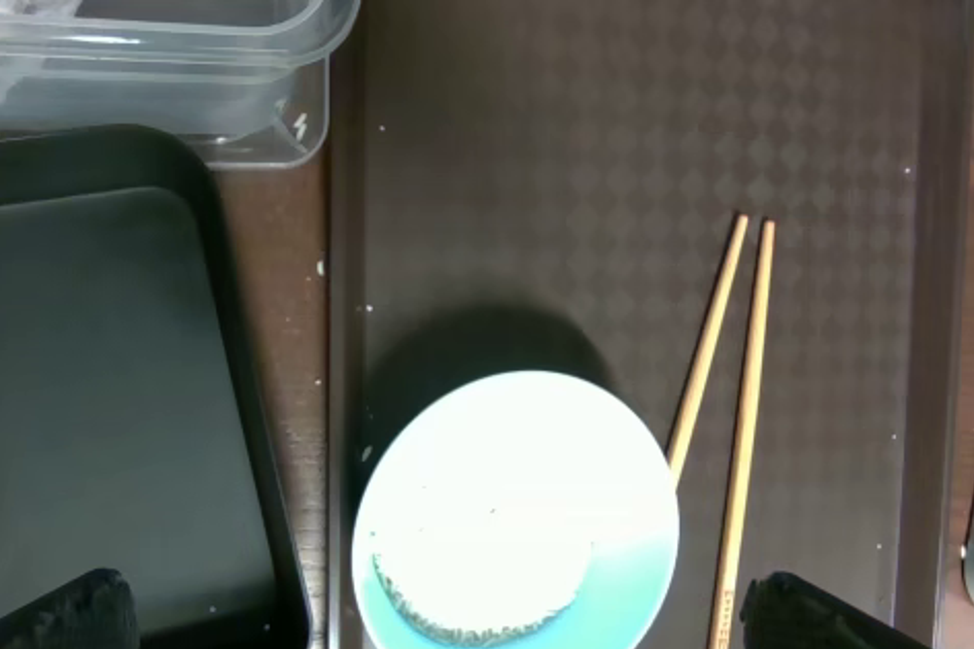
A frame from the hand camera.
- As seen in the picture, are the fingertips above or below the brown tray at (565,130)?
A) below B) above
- A
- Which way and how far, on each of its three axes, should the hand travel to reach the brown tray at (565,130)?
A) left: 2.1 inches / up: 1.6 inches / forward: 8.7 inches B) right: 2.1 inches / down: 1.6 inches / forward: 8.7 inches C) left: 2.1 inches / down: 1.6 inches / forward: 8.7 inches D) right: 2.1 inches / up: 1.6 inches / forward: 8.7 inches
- D
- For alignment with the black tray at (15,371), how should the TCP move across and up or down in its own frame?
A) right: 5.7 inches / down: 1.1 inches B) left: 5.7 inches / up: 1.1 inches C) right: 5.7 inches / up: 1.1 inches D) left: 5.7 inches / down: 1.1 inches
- D
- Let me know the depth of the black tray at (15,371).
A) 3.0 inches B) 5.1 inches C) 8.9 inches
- C
